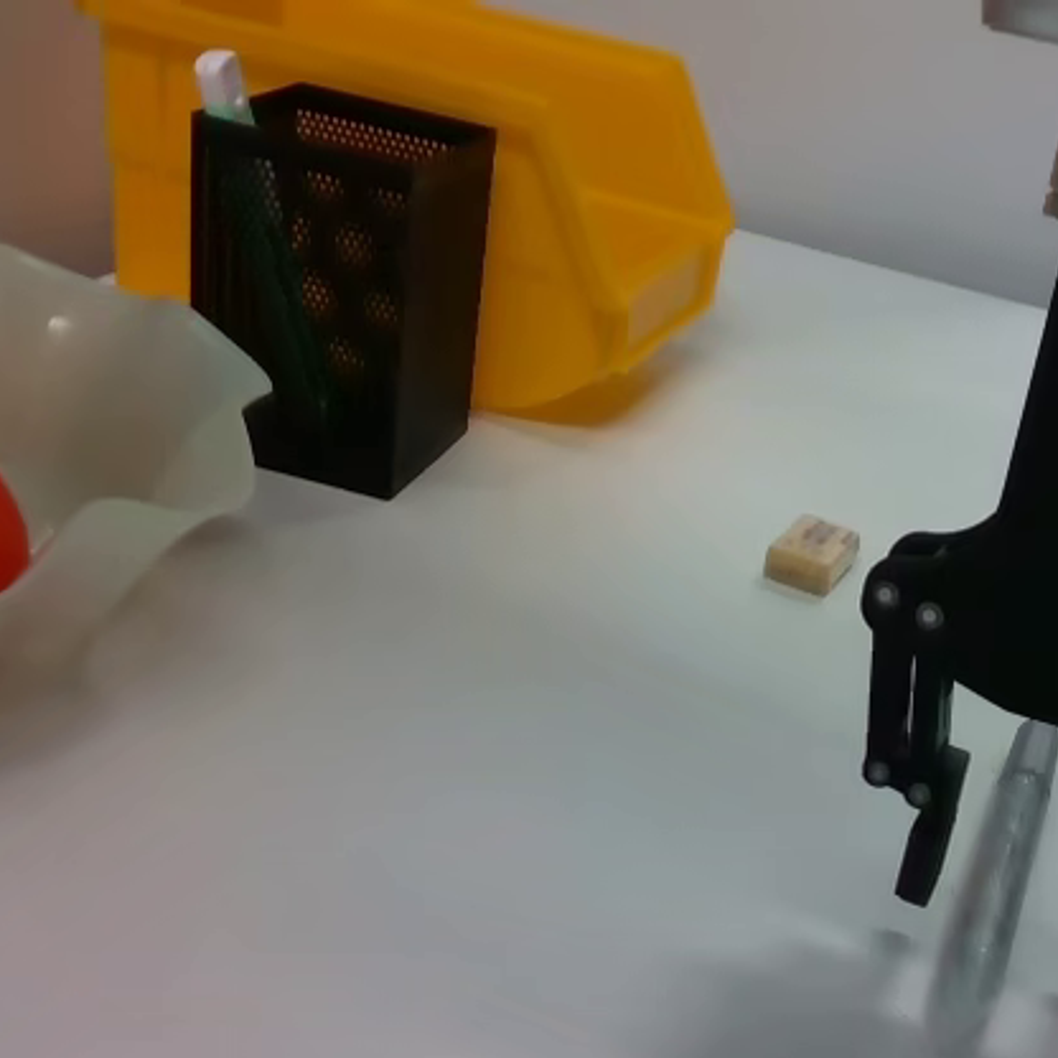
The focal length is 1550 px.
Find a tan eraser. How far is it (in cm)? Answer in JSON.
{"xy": [812, 548], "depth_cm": 50.0}
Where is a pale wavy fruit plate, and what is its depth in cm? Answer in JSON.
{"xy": [169, 405], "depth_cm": 44.8}
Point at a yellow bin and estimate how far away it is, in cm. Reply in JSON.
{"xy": [545, 207], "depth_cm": 52.6}
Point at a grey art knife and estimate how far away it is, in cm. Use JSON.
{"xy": [995, 865], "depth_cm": 37.7}
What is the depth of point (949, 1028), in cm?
33.7
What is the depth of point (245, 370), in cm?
43.6
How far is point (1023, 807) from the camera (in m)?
0.401
